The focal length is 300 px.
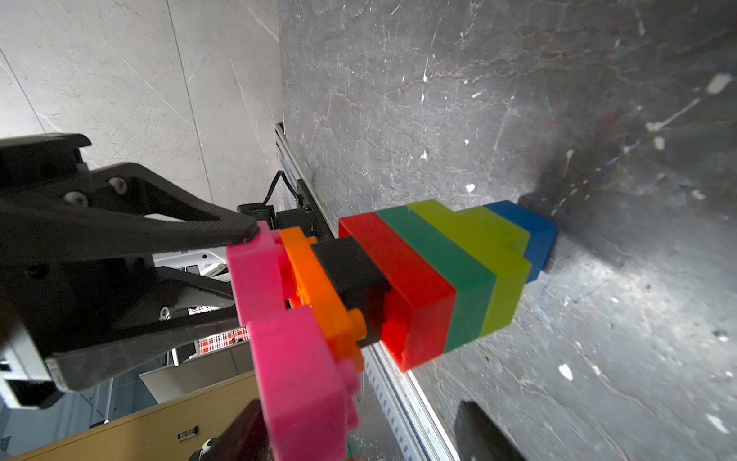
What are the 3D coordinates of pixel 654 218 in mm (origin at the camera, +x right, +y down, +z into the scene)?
(112, -4, 120)

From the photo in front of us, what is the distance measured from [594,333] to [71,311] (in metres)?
0.237

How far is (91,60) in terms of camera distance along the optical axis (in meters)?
0.538

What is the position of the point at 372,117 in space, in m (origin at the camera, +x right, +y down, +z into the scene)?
(0.004, -0.105, 0.309)

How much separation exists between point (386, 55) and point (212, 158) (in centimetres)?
59.6

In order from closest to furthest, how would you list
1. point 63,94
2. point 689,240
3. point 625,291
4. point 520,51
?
1. point 689,240
2. point 625,291
3. point 520,51
4. point 63,94

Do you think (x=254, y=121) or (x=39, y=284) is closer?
(x=39, y=284)

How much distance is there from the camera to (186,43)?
0.582 meters

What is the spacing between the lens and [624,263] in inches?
5.17

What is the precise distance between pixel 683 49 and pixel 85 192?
23.4 centimetres

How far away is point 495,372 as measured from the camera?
21.3cm

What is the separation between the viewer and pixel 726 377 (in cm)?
10.8

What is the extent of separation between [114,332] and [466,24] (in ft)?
0.769

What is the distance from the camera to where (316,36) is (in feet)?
1.340

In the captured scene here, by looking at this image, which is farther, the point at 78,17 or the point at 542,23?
the point at 78,17

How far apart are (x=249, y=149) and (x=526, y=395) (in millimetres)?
736

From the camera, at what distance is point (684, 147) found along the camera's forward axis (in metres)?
0.109

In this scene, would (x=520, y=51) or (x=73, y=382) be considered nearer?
(x=73, y=382)

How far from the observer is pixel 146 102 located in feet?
1.989

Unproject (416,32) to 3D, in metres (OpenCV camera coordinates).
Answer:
(0.035, -0.135, 0.228)

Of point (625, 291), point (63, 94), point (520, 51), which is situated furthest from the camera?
point (63, 94)

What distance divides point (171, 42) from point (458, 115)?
0.618 metres

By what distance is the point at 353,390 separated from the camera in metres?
0.090
